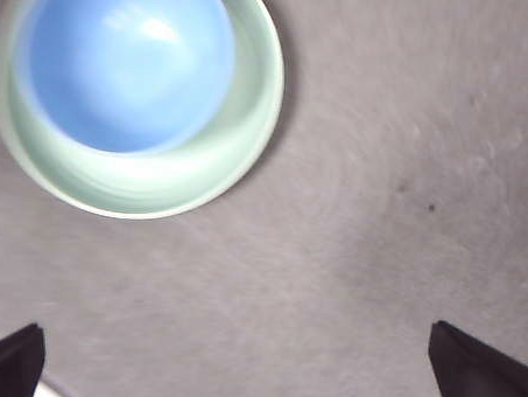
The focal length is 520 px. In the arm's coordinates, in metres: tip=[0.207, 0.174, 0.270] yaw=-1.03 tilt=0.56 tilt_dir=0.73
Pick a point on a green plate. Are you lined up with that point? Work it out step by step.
Green plate: at (169, 182)
Where the gripper would land: (276, 320)
Offset right in the image ≈ -0.076 m
Offset up in the image ≈ 0.096 m
Image right, in the arm's axes = (cos(yaw), sin(yaw)) = (cos(-1.03), sin(-1.03)) = (0.515, -0.857)
Image up, in the arm's axes = (-sin(yaw), cos(yaw)) = (0.857, 0.515)
Move = offset right × image right + offset up × image up = -0.076 × (0.515, -0.857) + 0.096 × (0.857, 0.515) = (0.043, 0.115) m
New position = tip + move = (0.207, 0.174) + (0.043, 0.115) = (0.250, 0.289) m
Distance to move = √(0.043² + 0.115²) = 0.123 m
Lined up (within 0.02 m)? 0.123 ≥ 0.02, so no
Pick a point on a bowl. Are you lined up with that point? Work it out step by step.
Bowl: at (125, 50)
Where the gripper would land: (276, 320)
Offset right in the image ≈ -0.110 m
Offset up in the image ≈ 0.192 m
Image right, in the arm's axes = (cos(yaw), sin(yaw)) = (cos(-1.03), sin(-1.03)) = (0.515, -0.857)
Image up, in the arm's axes = (-sin(yaw), cos(yaw)) = (0.857, 0.515)
Move = offset right × image right + offset up × image up = -0.110 × (0.515, -0.857) + 0.192 × (0.857, 0.515) = (0.108, 0.193) m
New position = tip + move = (0.207, 0.174) + (0.108, 0.193) = (0.315, 0.367) m
Distance to move = √(0.108² + 0.193²) = 0.221 m
Lined up (within 0.02 m)? 0.221 ≥ 0.02, so no
